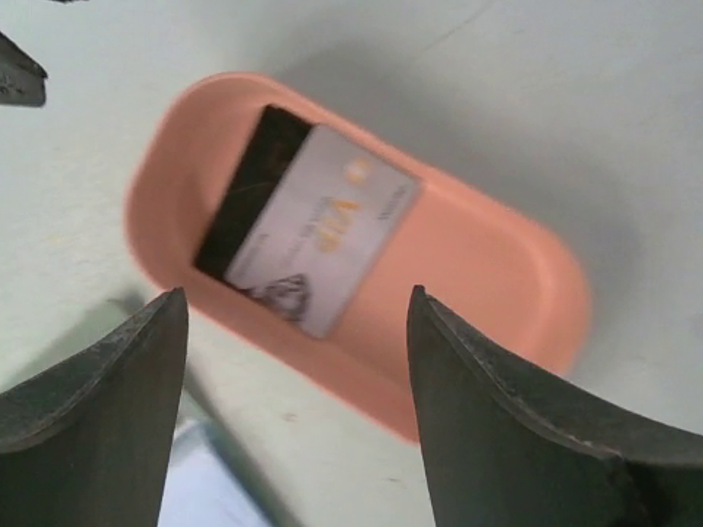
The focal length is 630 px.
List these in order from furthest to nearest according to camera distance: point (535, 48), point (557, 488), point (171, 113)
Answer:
point (535, 48) > point (171, 113) > point (557, 488)

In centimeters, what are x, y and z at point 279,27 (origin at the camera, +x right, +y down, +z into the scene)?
(-3.4, -11.0, 28.7)

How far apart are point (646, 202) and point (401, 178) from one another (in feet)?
0.343

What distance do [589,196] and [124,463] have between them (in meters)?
0.239

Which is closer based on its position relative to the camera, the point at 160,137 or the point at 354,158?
the point at 160,137

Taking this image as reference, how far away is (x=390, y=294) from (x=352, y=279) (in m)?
0.018

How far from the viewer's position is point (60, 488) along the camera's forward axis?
69 mm

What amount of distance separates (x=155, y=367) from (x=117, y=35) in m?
0.240

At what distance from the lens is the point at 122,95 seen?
0.300m

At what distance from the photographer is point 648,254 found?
280 millimetres

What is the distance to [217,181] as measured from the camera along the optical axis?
0.956 feet

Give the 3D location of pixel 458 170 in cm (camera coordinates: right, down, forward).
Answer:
(4.7, -4.2, 28.5)

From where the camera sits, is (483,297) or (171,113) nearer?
(171,113)

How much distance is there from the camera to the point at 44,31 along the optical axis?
0.301 metres

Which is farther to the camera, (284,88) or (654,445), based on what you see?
(284,88)

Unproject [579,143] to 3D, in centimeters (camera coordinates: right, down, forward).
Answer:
(9.8, -5.2, 27.8)

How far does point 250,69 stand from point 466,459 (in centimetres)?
23.6

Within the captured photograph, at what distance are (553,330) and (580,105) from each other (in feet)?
0.322

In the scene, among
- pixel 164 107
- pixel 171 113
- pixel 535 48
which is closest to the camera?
pixel 171 113

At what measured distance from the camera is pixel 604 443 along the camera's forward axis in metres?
0.070

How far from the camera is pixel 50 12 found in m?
0.299

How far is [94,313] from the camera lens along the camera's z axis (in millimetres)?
314

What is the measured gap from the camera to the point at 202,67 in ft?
0.962
